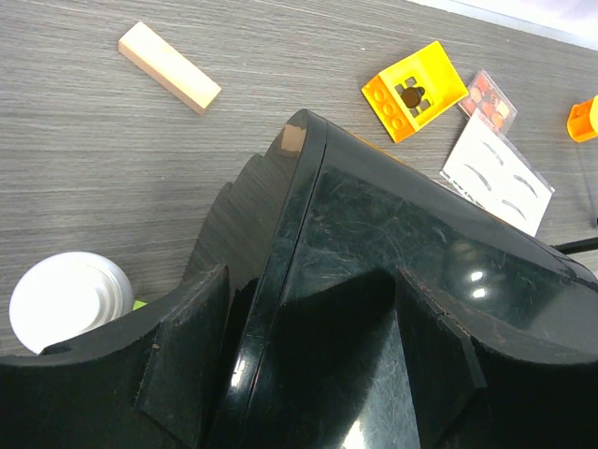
> depth from camera for the spot at (136,160)
Depth: 11.8 inches.
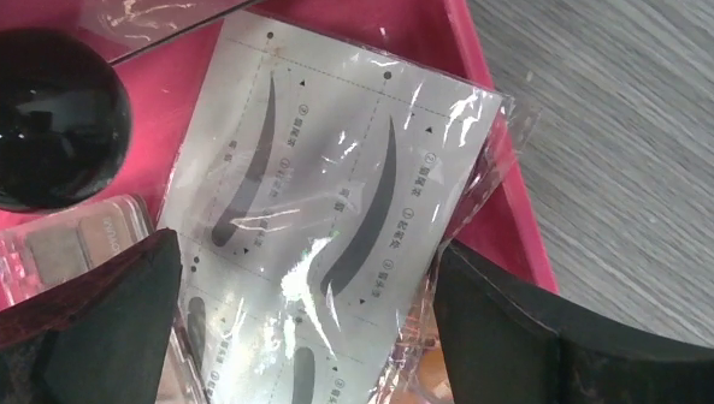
> depth from camera for the spot at (267,403)
Depth: 6.0 inches.
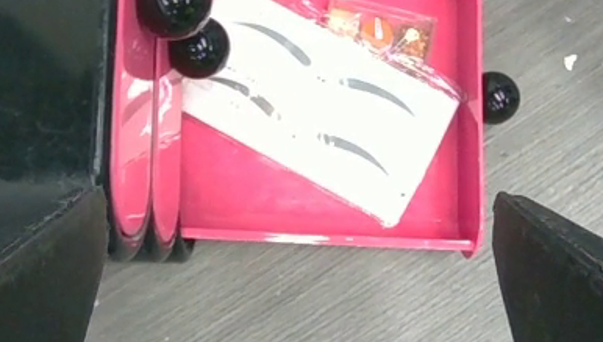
> depth from camera for the spot at (328,133)
Depth: 15.1 inches.
